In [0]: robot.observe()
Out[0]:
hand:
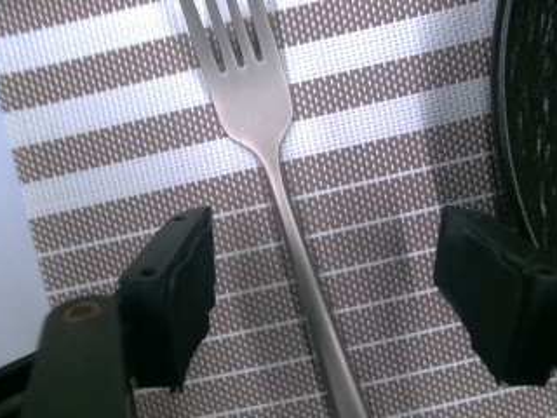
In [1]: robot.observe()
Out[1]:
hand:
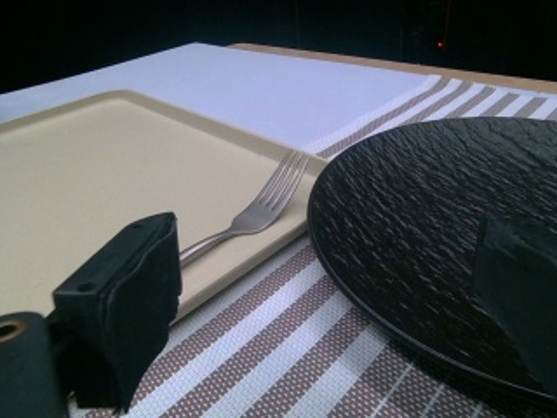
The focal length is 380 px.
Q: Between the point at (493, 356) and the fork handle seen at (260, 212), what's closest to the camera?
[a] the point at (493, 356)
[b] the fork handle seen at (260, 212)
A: a
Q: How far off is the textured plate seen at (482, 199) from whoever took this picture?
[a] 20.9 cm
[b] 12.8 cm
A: a
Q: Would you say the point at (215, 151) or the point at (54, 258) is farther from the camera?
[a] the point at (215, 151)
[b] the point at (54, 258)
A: a
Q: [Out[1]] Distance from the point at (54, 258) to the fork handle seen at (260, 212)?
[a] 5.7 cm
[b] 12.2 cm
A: b
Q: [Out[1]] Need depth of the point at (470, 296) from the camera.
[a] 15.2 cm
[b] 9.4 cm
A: a
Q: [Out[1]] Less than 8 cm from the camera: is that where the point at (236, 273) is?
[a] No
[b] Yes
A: a
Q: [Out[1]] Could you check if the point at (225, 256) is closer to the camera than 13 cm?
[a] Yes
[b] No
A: b
